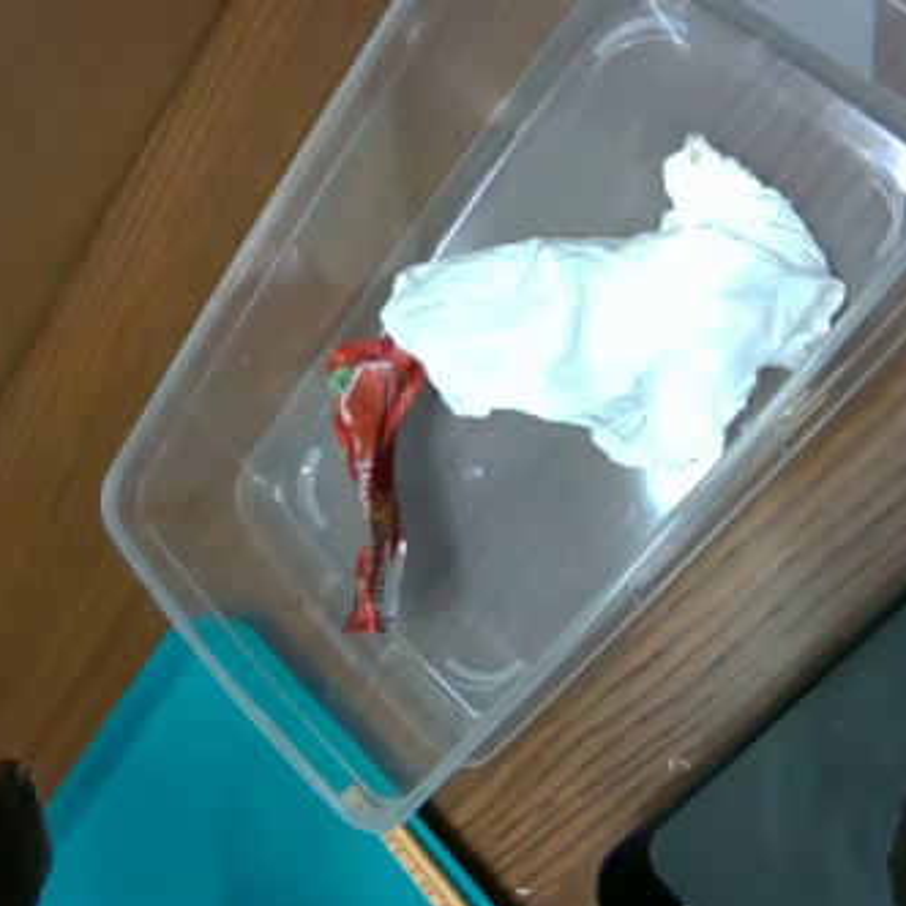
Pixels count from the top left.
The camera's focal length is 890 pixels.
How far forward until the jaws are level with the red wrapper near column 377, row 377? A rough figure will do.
Close to 0.31 m.

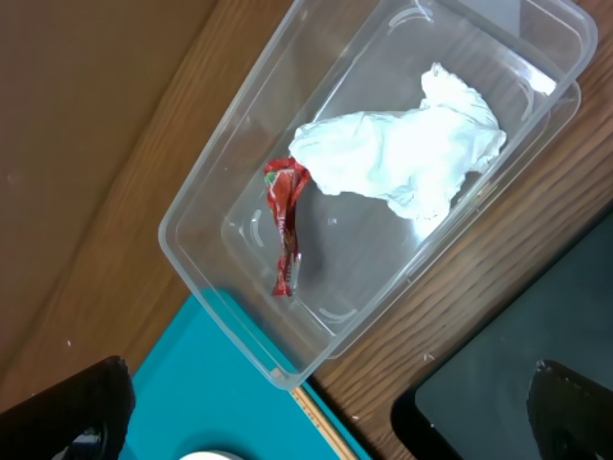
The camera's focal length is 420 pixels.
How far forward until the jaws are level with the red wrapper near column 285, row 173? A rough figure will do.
Close to 0.31 m.

